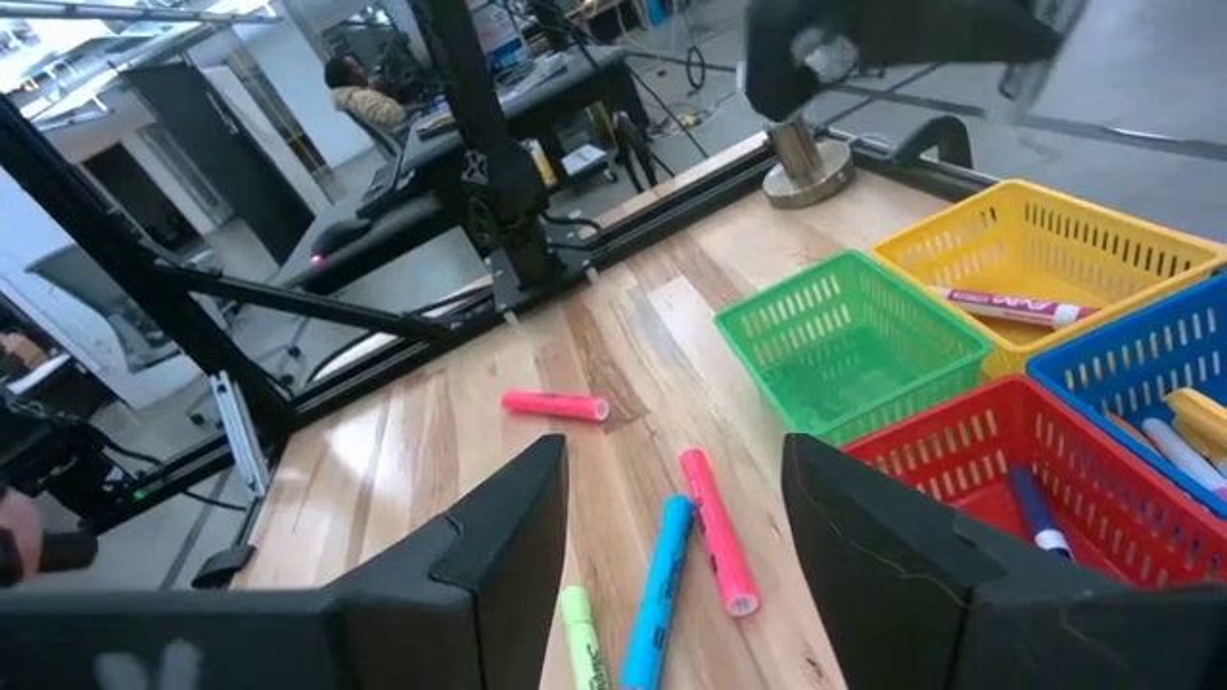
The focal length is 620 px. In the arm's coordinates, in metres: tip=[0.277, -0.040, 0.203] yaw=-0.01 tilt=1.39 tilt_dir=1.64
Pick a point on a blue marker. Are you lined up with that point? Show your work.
Blue marker: pixel (648, 633)
Spot straight below the gripper: below the picture
Offset right in the picture ~ -0.075 m
Offset up in the picture ~ 0.110 m
Picture right, in the arm's axes = (cos(yaw), sin(yaw)) = (cos(-0.01), sin(-0.01)) = (1.000, -0.010)
Picture up, in the arm's axes = (-sin(yaw), cos(yaw)) = (0.010, 1.000)
Move = offset right * picture right + offset up * picture up = -0.075 * (1.000, -0.010) + 0.110 * (0.010, 1.000) = (-0.074, 0.111) m
Goal = tip + move = (0.277, -0.040) + (-0.074, 0.111) = (0.203, 0.071) m
Distance to move = sqrt((-0.074)**2 + 0.111**2) = 0.133 m
Lined up (within 0.02 m)? 0.133 >= 0.02, so no
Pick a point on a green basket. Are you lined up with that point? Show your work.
Green basket: pixel (854, 351)
Spot straight below the gripper: below the picture
Offset right in the picture ~ 0.087 m
Offset up in the picture ~ 0.292 m
Picture right, in the arm's axes = (cos(yaw), sin(yaw)) = (cos(-0.01), sin(-0.01)) = (1.000, -0.010)
Picture up, in the arm's axes = (-sin(yaw), cos(yaw)) = (0.010, 1.000)
Move = offset right * picture right + offset up * picture up = 0.087 * (1.000, -0.010) + 0.292 * (0.010, 1.000) = (0.090, 0.291) m
Goal = tip + move = (0.277, -0.040) + (0.090, 0.291) = (0.367, 0.251) m
Distance to move = sqrt(0.090**2 + 0.291**2) = 0.305 m
Lined up (within 0.02 m)? 0.305 >= 0.02, so no
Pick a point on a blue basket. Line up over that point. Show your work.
Blue basket: pixel (1147, 355)
Spot straight below the gripper: below the picture
Offset right in the picture ~ 0.197 m
Offset up in the picture ~ 0.170 m
Picture right, in the arm's axes = (cos(yaw), sin(yaw)) = (cos(-0.01), sin(-0.01)) = (1.000, -0.010)
Picture up, in the arm's axes = (-sin(yaw), cos(yaw)) = (0.010, 1.000)
Move = offset right * picture right + offset up * picture up = 0.197 * (1.000, -0.010) + 0.170 * (0.010, 1.000) = (0.199, 0.168) m
Goal = tip + move = (0.277, -0.040) + (0.199, 0.168) = (0.476, 0.128) m
Distance to move = sqrt(0.199**2 + 0.168**2) = 0.260 m
Lined up already (within 0.02 m)? 0.260 >= 0.02, so no
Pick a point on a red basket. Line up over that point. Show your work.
Red basket: pixel (1143, 535)
Spot straight below the gripper: below the picture
Offset right in the picture ~ 0.142 m
Offset up in the picture ~ 0.086 m
Picture right, in the arm's axes = (cos(yaw), sin(yaw)) = (cos(-0.01), sin(-0.01)) = (1.000, -0.010)
Picture up, in the arm's axes = (-sin(yaw), cos(yaw)) = (0.010, 1.000)
Move = offset right * picture right + offset up * picture up = 0.142 * (1.000, -0.010) + 0.086 * (0.010, 1.000) = (0.143, 0.085) m
Goal = tip + move = (0.277, -0.040) + (0.143, 0.085) = (0.420, 0.045) m
Distance to move = sqrt(0.143**2 + 0.085**2) = 0.166 m
Lined up already (within 0.02 m)? 0.166 >= 0.02, so no
